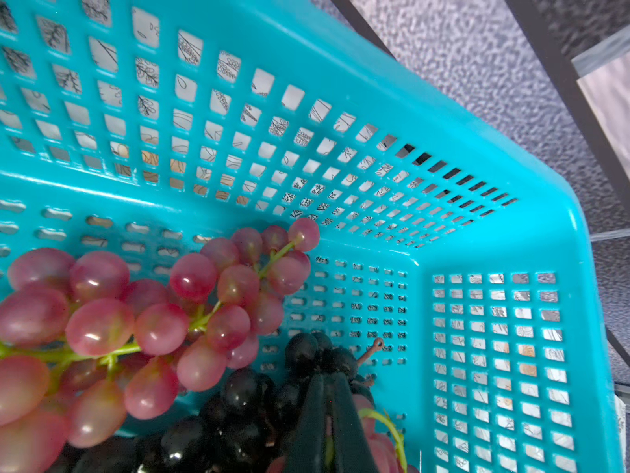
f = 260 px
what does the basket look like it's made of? it looks like it's made of plastic.
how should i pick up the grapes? gently, by the stem
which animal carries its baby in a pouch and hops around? a kangaroo
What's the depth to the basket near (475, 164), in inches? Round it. 5 inches
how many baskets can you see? there is one basket.
